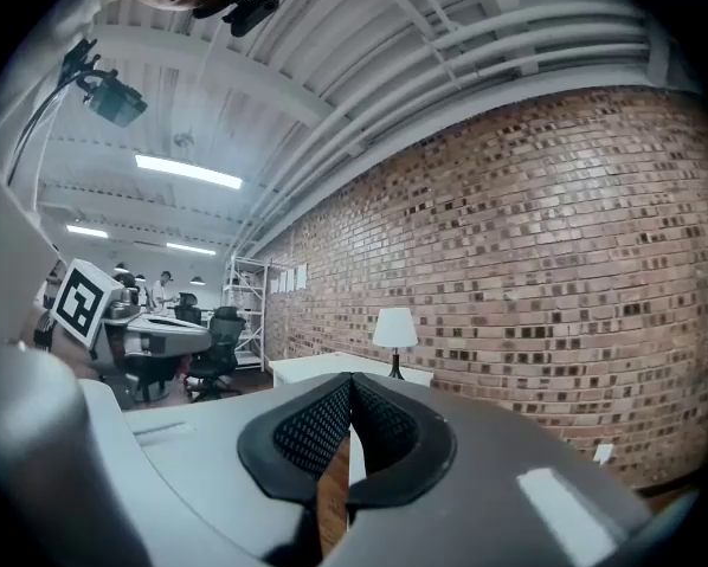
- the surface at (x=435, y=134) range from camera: 1050 millimetres
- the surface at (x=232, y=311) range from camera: 1981 millimetres
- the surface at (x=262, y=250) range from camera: 3511 millimetres
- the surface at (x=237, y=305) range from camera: 2828 millimetres
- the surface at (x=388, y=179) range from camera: 1324 millimetres
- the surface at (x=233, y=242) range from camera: 3626 millimetres
